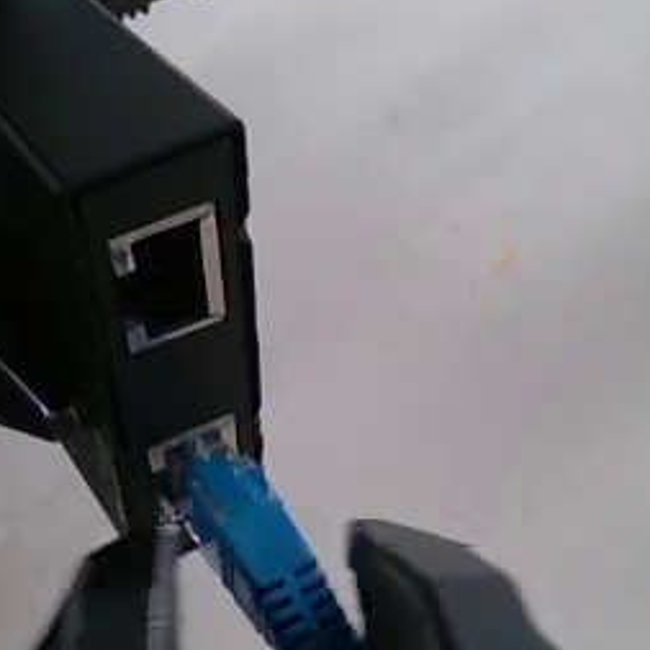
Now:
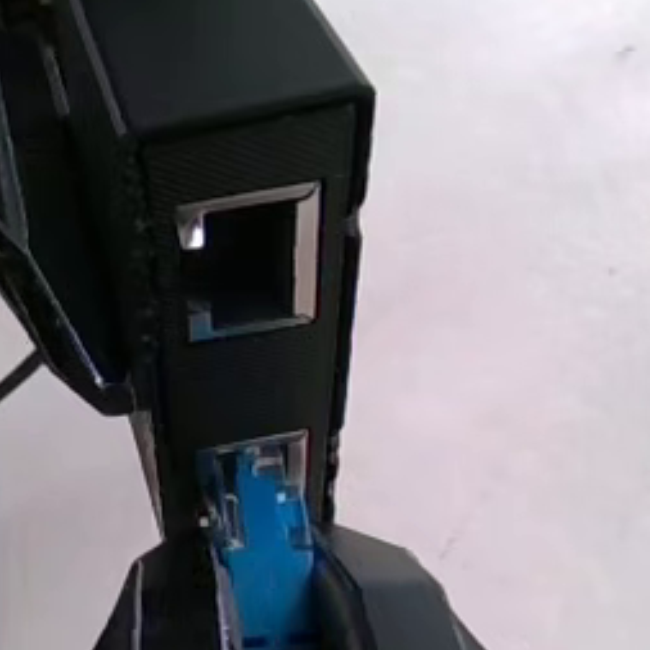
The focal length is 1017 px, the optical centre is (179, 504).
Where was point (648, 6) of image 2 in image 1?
[408, 72]
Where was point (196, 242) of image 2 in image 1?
moved
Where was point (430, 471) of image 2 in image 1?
hidden
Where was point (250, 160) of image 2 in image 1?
moved
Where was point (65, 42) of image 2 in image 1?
moved
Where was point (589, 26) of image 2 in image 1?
[360, 95]
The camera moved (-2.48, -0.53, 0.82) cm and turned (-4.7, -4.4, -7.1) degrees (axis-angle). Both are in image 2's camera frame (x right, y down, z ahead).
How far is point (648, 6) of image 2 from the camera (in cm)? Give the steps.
Match in image 1: (408, 72)
Lens distortion: too large to triangulate
Estimated depth ~ 31.6 cm
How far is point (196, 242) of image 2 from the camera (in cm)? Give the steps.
Match in image 1: it moved, so can't triangulate
Estimated depth ~ 8.0 cm
